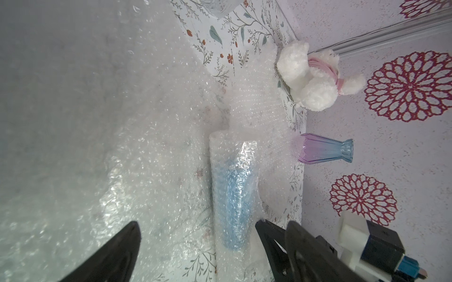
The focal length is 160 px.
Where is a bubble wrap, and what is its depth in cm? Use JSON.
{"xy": [234, 147], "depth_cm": 21.4}
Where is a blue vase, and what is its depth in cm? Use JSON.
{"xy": [322, 149], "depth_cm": 45.2}
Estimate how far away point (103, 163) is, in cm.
15.0
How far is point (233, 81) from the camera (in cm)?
28.5
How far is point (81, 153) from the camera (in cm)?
13.9
